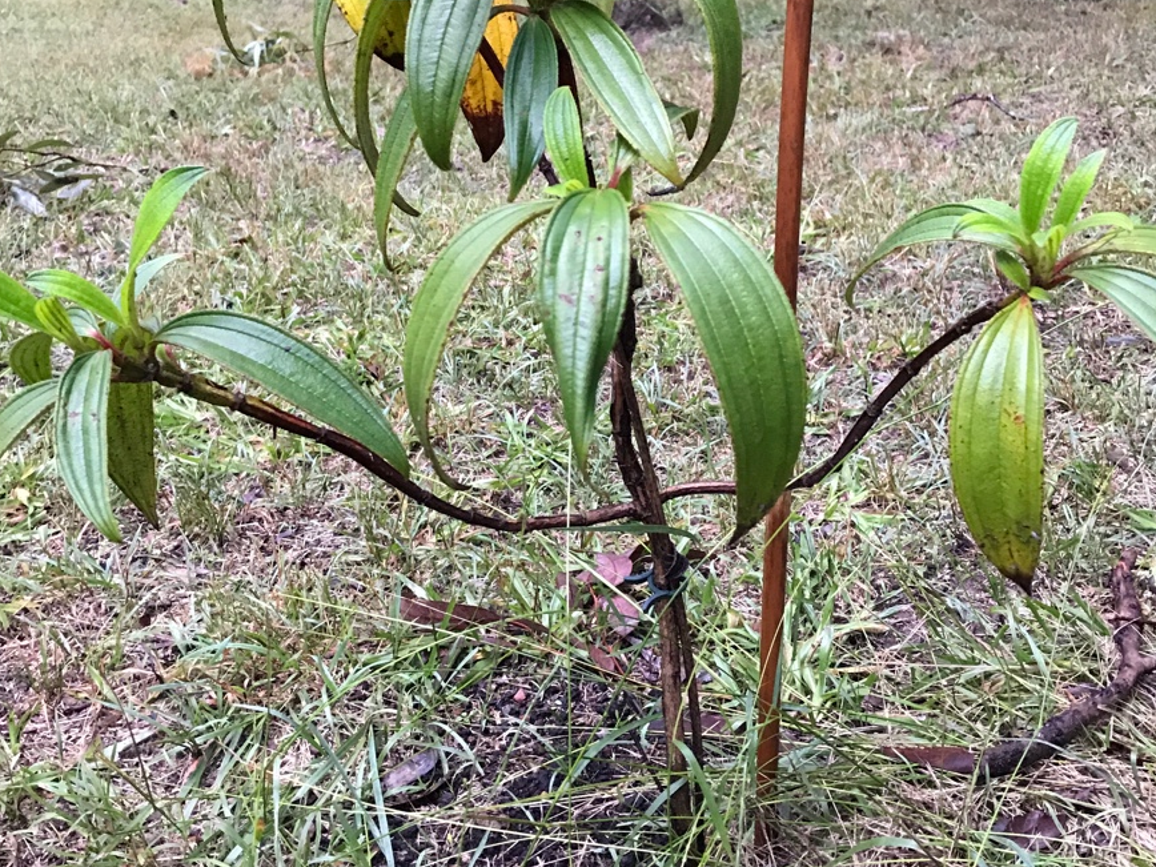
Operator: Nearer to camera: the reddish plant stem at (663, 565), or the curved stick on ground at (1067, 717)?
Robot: the reddish plant stem
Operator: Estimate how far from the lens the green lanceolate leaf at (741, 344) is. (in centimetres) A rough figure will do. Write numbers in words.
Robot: sixty-seven centimetres
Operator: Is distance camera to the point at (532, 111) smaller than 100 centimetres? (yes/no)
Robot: yes
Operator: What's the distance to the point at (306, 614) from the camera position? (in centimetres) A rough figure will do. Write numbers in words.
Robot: one hundred fourteen centimetres
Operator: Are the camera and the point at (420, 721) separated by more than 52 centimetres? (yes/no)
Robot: yes
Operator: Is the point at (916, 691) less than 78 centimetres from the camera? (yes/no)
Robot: no
